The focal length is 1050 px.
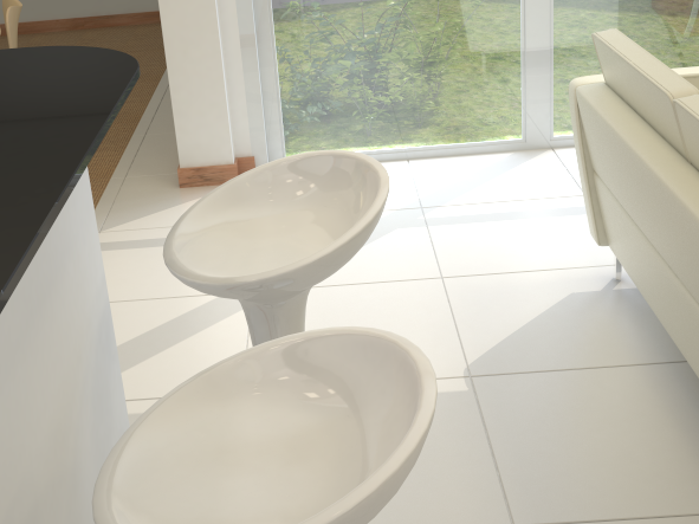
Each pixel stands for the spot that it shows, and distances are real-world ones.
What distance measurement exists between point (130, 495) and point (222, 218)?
0.90 meters

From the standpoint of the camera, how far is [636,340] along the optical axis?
3383 millimetres

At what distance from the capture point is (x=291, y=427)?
1439 millimetres

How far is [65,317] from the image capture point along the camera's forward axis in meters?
1.79

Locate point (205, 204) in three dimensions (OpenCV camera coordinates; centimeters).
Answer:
(-30, -12, 213)

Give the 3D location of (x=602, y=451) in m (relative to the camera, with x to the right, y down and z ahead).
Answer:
(0.67, 0.50, 2.86)

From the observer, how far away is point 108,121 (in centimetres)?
173

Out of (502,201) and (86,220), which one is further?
(502,201)

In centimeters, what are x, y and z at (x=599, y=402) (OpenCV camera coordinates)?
(71, 40, 307)

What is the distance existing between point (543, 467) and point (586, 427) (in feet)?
0.75

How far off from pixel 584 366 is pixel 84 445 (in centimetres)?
183

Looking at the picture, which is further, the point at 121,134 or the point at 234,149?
the point at 121,134

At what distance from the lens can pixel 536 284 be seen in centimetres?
378

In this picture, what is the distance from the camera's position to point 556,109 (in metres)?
5.04

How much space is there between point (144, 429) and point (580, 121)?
2.39 metres

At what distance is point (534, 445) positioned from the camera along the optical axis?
2903 millimetres

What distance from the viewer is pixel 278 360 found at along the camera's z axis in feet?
4.95

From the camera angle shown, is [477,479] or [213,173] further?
[213,173]

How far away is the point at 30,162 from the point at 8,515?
0.51 meters

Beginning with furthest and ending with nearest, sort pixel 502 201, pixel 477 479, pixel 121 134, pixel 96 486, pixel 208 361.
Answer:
1. pixel 121 134
2. pixel 502 201
3. pixel 208 361
4. pixel 477 479
5. pixel 96 486

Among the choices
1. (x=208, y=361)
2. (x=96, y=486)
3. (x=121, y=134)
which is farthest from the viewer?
(x=121, y=134)

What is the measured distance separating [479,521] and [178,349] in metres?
1.29

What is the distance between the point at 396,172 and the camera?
495 centimetres
